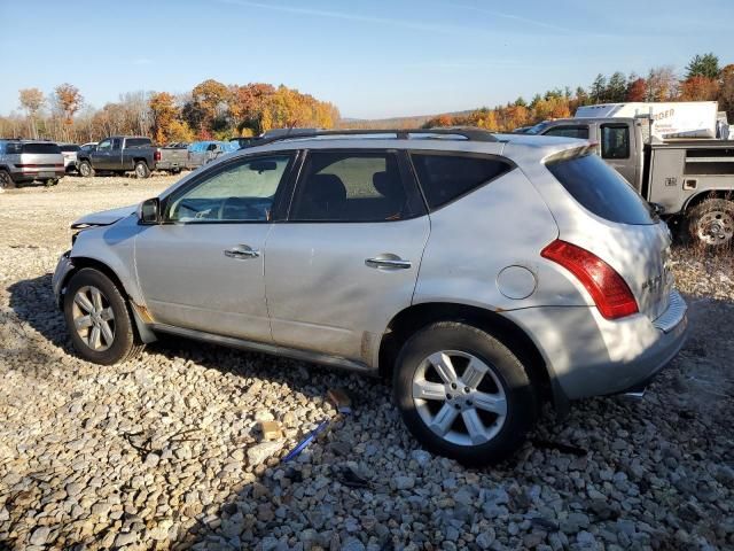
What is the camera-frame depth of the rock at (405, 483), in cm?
324.2
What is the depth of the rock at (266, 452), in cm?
357.2
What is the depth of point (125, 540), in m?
2.863
